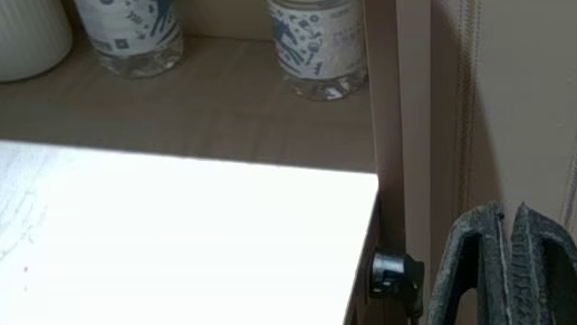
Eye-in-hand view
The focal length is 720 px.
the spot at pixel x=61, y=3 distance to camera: 0.678 meters
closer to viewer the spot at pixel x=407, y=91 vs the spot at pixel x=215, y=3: The spot at pixel x=407, y=91
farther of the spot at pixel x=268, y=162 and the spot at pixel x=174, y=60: The spot at pixel x=174, y=60
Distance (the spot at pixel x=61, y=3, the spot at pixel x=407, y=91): 0.361 meters
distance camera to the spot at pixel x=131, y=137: 0.567 meters
